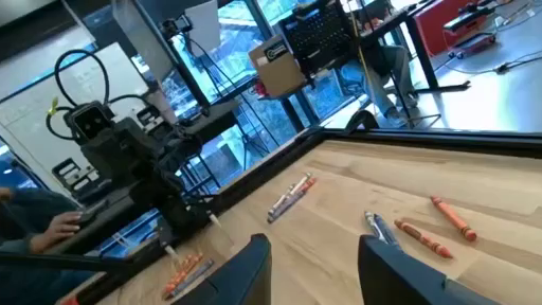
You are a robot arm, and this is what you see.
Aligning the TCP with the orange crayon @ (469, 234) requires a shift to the right.
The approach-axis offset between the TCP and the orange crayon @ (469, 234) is 18.7 centimeters.
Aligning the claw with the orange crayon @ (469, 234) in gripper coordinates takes 15.8 centimeters right and 9.5 centimeters down.
